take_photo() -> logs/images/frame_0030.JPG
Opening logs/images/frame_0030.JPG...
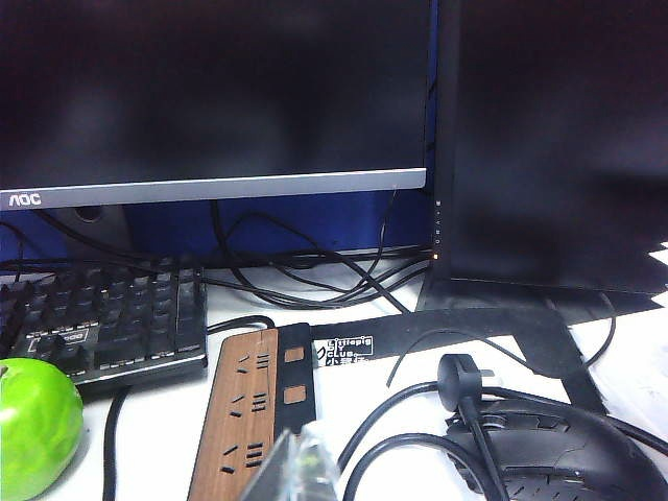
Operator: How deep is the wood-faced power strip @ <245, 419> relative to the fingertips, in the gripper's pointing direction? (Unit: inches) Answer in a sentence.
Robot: Projected onto the approach axis, the distance from the fingertips to the wood-faced power strip @ <245, 419> comes to 5.2 inches.
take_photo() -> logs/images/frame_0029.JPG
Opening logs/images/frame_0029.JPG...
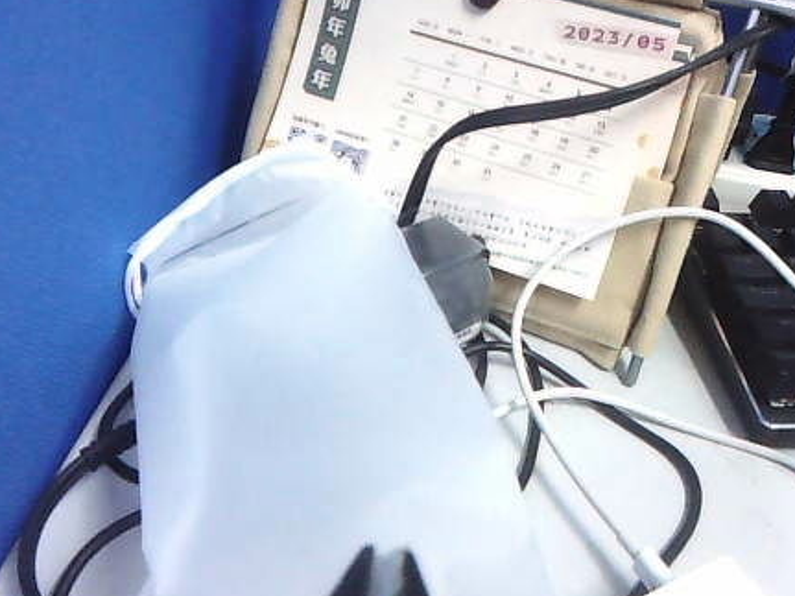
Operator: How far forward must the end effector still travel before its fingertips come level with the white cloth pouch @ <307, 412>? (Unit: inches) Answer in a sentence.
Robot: The approach-axis offset between the TCP and the white cloth pouch @ <307, 412> is 4.4 inches.
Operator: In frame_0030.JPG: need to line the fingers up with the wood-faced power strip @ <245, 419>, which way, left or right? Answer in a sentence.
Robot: To reach the wood-faced power strip @ <245, 419>, the hand has to go left.
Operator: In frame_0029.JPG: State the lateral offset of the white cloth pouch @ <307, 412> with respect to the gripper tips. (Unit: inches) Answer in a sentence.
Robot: The side offset from the fingertips to the white cloth pouch @ <307, 412> works out to 1.4 inches to the left.
